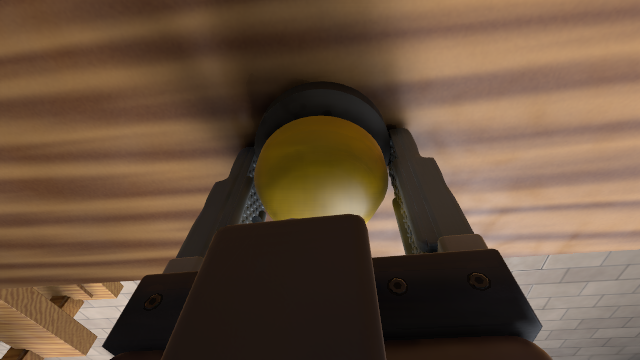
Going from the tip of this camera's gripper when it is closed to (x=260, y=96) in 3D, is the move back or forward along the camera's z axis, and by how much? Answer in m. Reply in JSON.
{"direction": "back", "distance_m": 0.021}

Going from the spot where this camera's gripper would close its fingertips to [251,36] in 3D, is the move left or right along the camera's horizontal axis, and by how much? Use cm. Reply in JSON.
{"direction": "left", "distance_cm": 3.2}

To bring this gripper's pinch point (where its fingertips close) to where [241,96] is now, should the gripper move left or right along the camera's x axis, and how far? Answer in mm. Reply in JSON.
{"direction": "left", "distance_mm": 40}

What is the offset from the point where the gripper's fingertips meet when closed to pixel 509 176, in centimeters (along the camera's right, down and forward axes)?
(10.4, 0.9, 0.4)

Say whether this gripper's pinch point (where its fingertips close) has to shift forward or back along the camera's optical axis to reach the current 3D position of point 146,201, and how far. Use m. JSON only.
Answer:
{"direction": "forward", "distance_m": 0.023}

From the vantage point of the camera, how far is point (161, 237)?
0.202 meters

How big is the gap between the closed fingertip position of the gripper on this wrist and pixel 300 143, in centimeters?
5.4

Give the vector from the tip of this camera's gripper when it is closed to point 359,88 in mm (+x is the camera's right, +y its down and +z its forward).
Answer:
(16, -31, -25)

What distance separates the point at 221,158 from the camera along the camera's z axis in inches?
6.27

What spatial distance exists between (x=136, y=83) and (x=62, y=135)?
5.9cm

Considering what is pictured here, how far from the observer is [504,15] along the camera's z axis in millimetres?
114

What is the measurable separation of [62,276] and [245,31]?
25.6 cm

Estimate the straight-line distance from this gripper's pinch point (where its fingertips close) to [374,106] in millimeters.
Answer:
40

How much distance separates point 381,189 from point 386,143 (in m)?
0.032

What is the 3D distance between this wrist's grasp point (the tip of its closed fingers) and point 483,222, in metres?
0.113

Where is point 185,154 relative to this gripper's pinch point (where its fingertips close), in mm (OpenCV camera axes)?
(-77, -3, 0)

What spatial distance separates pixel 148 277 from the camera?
0.079 m

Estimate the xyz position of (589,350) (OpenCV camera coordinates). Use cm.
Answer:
(206.6, 130.7, 219.2)

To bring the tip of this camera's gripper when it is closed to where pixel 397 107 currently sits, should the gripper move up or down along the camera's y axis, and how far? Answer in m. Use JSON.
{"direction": "up", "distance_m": 0.024}

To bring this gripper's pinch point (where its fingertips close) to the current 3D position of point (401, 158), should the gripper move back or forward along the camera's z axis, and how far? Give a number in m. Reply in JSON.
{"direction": "back", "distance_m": 0.035}
